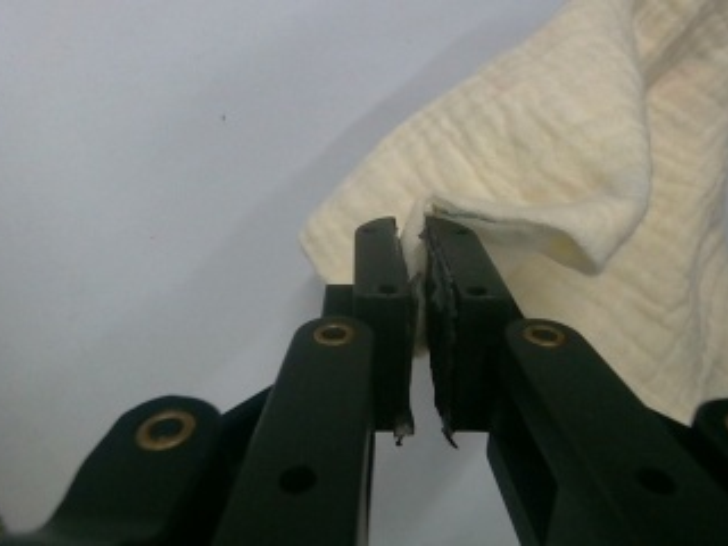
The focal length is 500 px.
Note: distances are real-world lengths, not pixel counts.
What's the as-the-crow-flies distance from the point at (7, 321) to the point at (3, 114)?
3.7 inches
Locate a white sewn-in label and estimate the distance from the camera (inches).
No white sewn-in label in view, so I can't say.
Hey, which is nearer the camera, the point at (331, 333) or the cloth at pixel (581, 160)?
the point at (331, 333)
